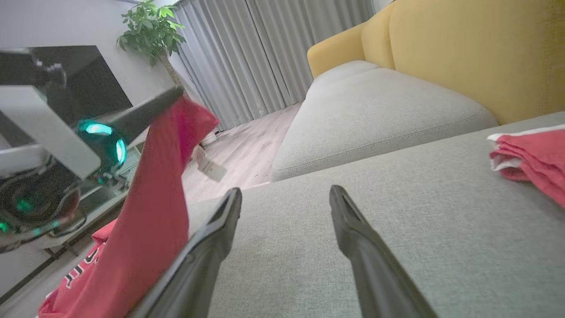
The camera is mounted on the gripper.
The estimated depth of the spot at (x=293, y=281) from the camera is 20.7 cm.
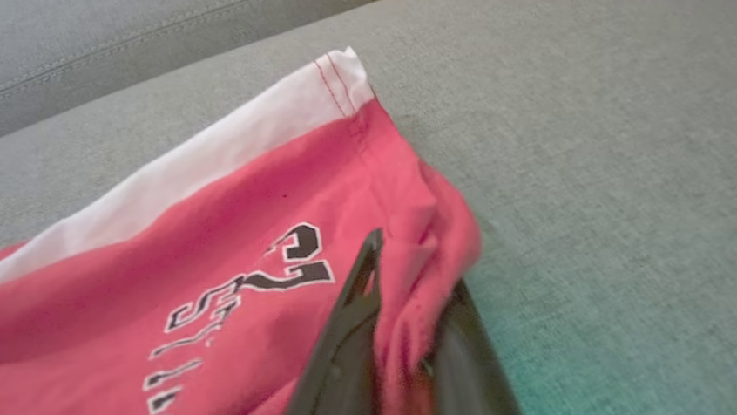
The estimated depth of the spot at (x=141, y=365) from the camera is 12.4 cm.
